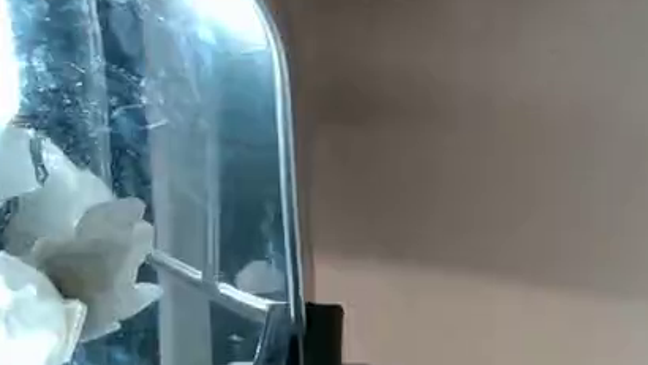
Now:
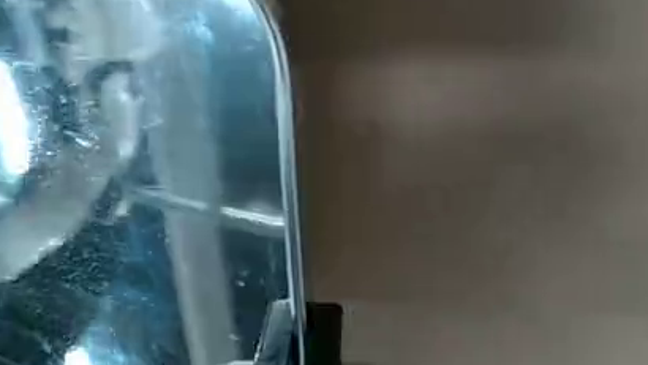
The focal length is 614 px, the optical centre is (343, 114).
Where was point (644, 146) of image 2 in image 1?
out of view
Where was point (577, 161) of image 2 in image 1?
out of view
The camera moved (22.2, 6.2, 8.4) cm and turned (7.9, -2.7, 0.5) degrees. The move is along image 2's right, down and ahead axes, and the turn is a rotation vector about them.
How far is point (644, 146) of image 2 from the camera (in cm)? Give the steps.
In image 1: out of view, so can't triangulate
Depth ≈ 16.0 cm
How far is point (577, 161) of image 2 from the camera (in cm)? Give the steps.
In image 1: out of view, so can't triangulate
Depth ≈ 16.8 cm
